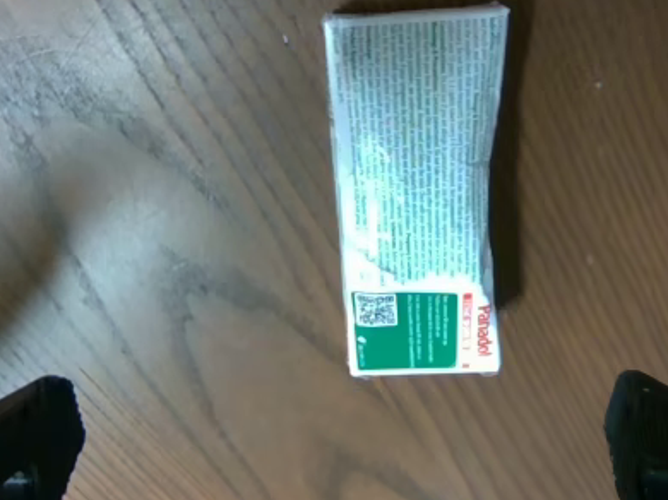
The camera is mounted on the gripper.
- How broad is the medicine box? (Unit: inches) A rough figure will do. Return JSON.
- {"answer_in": 2}
